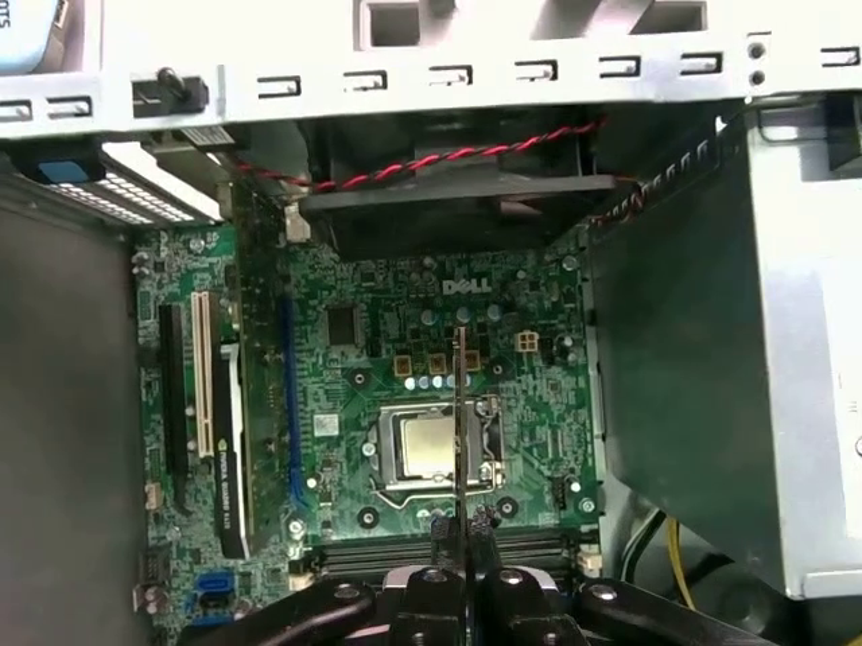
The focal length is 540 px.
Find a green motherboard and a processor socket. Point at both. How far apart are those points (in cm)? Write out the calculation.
Green motherboard: pixel (327, 350), depth ≈ 29.1 cm
Processor socket: pixel (414, 434), depth ≈ 28.5 cm
Difference across the image ≈ 6.5 cm
Depth difference = 29.1 - 28.5 = 0.6 cm
Total distance = sqrt(difference across the image^2 + depth difference^2) = sqrt(6.5^2 + 0.6^2) = 6.5 cm
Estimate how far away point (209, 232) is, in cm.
29.3
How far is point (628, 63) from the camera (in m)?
0.138
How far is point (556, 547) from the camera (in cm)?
28.6
